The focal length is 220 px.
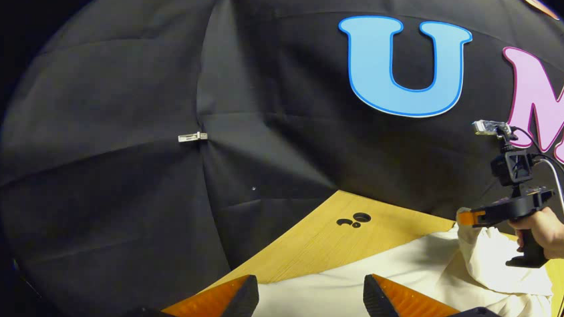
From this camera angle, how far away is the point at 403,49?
1.317 feet

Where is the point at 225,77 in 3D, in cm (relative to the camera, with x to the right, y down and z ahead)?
(-20.0, -31.7, 67.4)

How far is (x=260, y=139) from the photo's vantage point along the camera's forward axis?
0.74m

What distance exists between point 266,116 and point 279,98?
0.09 m

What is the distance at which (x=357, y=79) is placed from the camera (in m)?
0.51

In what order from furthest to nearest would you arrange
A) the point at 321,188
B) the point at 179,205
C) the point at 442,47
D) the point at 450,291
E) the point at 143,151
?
the point at 321,188 → the point at 179,205 → the point at 143,151 → the point at 442,47 → the point at 450,291

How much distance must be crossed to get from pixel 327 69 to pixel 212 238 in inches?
29.16

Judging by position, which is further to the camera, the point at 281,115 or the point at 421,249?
the point at 281,115

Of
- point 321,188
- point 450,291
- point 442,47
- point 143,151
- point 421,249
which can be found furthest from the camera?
point 321,188

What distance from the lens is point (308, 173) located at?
75.3cm

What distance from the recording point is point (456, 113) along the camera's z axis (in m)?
0.38

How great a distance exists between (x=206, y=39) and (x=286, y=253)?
2.664ft

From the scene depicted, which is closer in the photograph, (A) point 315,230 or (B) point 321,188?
(A) point 315,230

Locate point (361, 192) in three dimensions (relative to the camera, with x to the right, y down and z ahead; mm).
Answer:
(277, 131, 696)

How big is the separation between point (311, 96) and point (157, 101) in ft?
1.56

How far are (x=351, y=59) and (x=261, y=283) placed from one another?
25.03 inches

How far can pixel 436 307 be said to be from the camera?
0.06 metres

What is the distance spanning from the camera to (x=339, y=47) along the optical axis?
498 mm

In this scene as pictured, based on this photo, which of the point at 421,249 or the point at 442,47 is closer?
the point at 442,47

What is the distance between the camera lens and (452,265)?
0.32m

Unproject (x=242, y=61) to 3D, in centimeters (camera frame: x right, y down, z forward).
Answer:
(-14.7, -38.2, 66.7)

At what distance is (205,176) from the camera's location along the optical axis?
2.317 feet

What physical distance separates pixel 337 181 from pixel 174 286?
2.459ft
